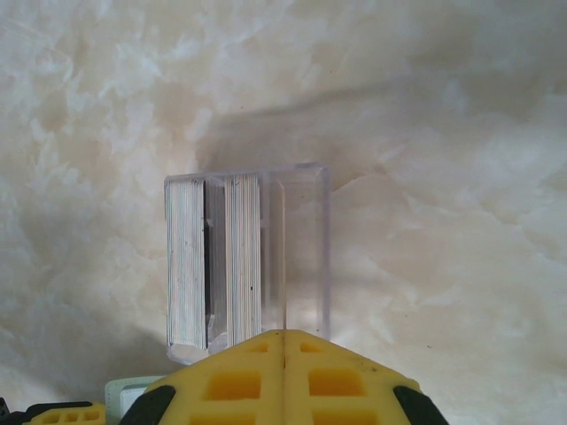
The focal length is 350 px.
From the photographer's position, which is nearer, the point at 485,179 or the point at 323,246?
the point at 485,179

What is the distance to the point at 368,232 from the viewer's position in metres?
0.20

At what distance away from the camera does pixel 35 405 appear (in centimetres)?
24.0

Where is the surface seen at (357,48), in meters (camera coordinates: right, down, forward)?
(0.042, -0.096, 0.197)

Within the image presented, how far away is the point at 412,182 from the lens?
0.19m

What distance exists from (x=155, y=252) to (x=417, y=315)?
18.3 cm

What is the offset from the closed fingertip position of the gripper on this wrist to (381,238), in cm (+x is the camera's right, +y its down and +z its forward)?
(5.4, -2.3, 10.1)

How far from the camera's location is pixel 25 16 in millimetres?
311

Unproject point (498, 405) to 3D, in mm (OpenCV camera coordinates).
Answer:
(108, 95, 173)

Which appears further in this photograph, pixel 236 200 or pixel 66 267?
pixel 66 267

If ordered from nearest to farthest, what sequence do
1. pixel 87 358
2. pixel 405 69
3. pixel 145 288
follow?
pixel 405 69 < pixel 145 288 < pixel 87 358

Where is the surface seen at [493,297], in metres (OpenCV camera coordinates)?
(0.105, 0.041, 0.174)

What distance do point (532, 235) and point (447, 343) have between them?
0.07 metres

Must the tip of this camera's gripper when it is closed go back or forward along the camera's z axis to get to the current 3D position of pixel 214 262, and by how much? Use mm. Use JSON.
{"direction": "forward", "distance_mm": 82}

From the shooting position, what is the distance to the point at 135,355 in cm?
26.7

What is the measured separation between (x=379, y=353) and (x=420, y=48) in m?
0.17

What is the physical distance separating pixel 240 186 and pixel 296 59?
98 millimetres

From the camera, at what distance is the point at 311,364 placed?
71 mm

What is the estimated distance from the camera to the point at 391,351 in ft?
0.63

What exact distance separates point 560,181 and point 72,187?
33.4 cm

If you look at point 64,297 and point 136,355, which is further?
point 64,297

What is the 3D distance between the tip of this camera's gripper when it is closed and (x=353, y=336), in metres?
0.12

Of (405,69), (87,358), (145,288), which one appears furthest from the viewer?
(87,358)

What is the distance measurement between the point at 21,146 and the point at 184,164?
18.7 cm

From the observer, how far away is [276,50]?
0.22 meters

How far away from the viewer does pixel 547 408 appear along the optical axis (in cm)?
16.6

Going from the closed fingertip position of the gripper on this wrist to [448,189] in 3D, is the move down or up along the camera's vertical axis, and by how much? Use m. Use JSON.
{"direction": "up", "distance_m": 0.049}
